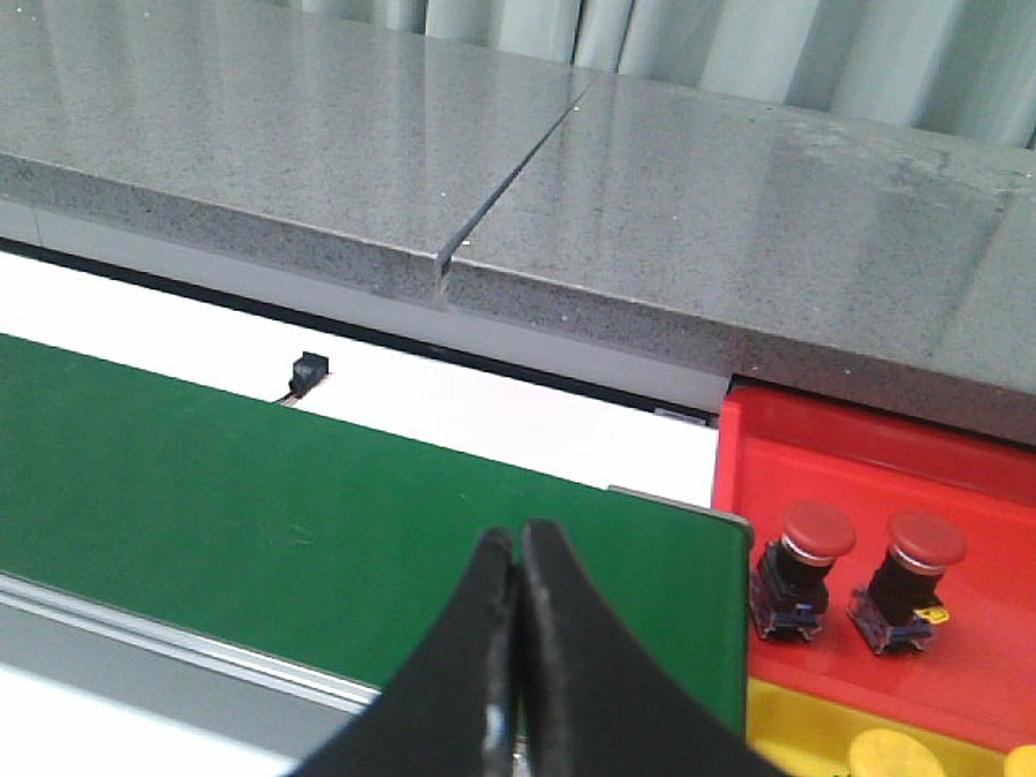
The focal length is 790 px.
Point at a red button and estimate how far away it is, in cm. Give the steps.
Position in the image: (818, 530)
Opposite edges: (784, 529), (852, 529)
Size in pixels = 852 - 784 = 68 px
Real size ≈ 3.5 cm
Distance from the camera = focal length × real size / size in pixels = 790 × 3.5 / 68 = 40.7 cm
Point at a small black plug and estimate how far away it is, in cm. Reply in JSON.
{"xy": [311, 368], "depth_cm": 59.3}
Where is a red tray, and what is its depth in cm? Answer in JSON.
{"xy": [789, 445], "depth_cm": 58.8}
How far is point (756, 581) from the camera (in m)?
0.446
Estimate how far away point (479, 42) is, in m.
1.142
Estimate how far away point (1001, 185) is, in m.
0.878
